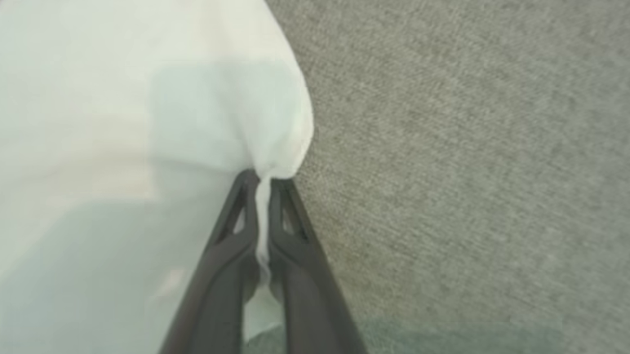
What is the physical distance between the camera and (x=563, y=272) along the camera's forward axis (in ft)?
0.390

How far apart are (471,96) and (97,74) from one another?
0.093m

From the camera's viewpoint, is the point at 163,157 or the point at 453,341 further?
the point at 453,341

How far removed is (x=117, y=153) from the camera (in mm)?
90

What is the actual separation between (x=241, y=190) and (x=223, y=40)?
0.036 meters

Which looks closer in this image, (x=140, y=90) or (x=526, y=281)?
(x=140, y=90)

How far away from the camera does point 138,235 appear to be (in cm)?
9.3

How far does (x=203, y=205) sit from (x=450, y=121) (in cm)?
6.6

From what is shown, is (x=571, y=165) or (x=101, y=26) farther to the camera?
(x=571, y=165)

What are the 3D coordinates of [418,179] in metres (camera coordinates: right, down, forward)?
(0.026, 0.000, 0.107)

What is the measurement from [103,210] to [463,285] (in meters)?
0.094

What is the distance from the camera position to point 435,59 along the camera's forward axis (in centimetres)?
10.5

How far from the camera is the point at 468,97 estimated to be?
10.8 cm

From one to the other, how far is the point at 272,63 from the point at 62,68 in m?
0.050

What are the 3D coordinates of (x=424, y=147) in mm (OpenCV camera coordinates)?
(27, -8, 107)

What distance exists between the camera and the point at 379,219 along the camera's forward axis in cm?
10.6

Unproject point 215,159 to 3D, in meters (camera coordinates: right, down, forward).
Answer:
(-0.024, -0.004, 0.094)

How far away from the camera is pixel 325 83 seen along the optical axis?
99 mm

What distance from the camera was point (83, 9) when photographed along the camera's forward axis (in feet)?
0.275

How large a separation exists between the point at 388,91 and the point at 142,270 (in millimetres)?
75

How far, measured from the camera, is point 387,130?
104 mm
